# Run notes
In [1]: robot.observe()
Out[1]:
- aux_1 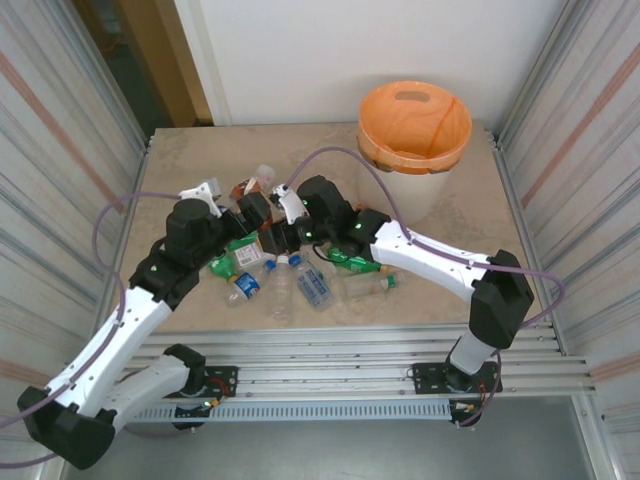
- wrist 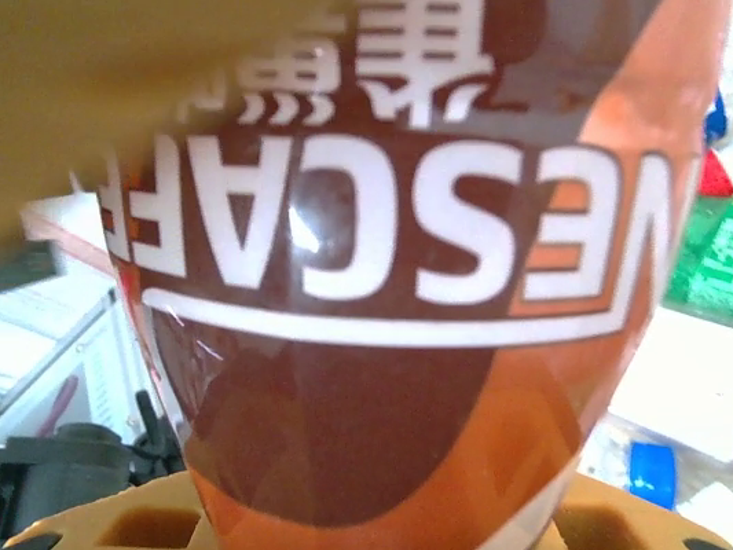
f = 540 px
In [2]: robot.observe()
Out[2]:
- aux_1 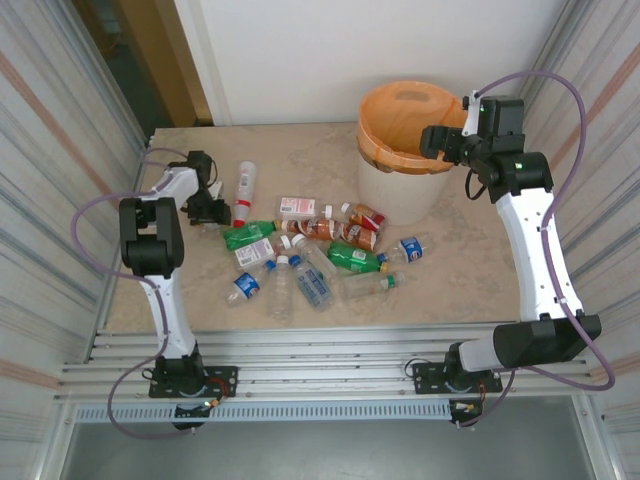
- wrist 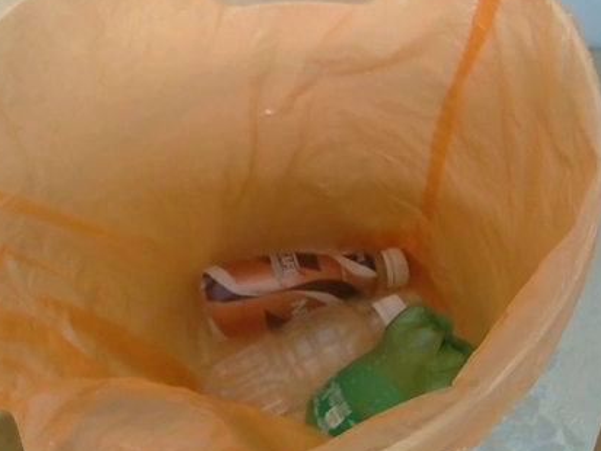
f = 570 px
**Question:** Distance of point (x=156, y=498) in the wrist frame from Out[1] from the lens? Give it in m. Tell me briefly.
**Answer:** About 0.071 m from the camera.

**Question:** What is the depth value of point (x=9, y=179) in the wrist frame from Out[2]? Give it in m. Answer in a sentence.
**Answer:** Point (x=9, y=179) in the wrist frame from Out[2] sits about 0.277 m away.

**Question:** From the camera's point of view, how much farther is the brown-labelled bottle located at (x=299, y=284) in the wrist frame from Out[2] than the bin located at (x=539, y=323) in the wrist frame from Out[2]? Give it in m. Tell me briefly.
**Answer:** By about 0.288 m.

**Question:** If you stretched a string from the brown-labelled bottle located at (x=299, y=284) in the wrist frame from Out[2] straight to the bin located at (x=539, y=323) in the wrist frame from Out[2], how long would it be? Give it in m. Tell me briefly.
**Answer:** Estimated: 0.295 m.

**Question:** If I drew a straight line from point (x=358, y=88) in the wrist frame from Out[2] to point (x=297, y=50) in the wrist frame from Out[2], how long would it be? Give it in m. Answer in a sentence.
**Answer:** I get 0.042 m.

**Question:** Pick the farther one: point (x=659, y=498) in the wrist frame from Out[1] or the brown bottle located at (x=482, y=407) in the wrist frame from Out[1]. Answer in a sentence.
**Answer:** Point (x=659, y=498) in the wrist frame from Out[1] is the farther one.

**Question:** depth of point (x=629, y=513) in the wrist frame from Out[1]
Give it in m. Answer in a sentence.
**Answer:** It's 0.067 m away.

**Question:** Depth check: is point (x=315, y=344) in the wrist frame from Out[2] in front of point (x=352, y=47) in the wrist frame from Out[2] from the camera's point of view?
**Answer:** no

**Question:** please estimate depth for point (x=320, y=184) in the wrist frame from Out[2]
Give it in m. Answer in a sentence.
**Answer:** It's about 0.431 m away.

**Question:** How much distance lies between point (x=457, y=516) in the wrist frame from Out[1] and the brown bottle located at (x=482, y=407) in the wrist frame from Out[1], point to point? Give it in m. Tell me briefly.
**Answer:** About 0.012 m, straight-line.

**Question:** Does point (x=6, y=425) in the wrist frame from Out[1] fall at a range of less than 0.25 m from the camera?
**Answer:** no

